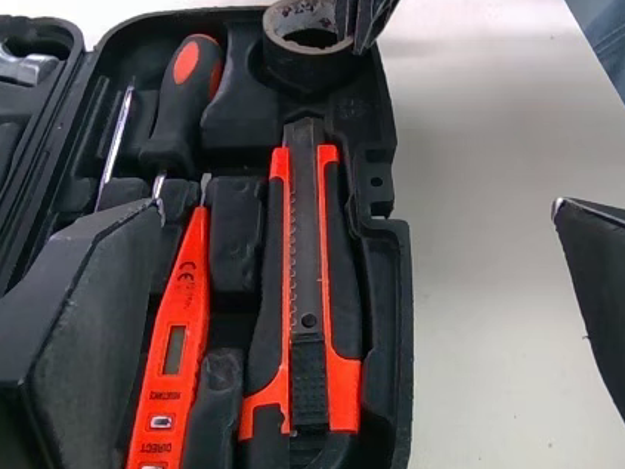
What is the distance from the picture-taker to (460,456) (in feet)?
0.62

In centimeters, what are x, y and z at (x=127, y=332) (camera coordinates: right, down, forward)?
(-2.7, 1.4, 8.5)

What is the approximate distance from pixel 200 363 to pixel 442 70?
0.20m

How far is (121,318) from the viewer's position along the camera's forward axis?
0.08 meters

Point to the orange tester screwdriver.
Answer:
(173,351)

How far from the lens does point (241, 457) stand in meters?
0.17

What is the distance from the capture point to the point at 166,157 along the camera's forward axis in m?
0.24

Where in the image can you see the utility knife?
(306, 278)

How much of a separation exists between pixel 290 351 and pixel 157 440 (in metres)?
0.05

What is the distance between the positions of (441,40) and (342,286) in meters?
0.18

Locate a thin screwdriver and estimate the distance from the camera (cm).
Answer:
(114, 144), 25.4 cm

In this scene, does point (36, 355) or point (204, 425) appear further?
point (204, 425)

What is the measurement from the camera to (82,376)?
7.0 centimetres

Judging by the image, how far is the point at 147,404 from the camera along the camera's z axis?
18.1 cm

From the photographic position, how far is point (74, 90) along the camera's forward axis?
26.4cm

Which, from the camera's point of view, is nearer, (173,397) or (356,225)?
(173,397)

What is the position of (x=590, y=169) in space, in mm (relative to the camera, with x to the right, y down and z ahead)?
(124, -29, 259)

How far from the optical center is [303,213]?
0.22 meters

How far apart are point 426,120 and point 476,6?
0.11 m

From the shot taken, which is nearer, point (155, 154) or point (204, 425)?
point (204, 425)

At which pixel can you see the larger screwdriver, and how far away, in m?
(182, 92), 0.260 m
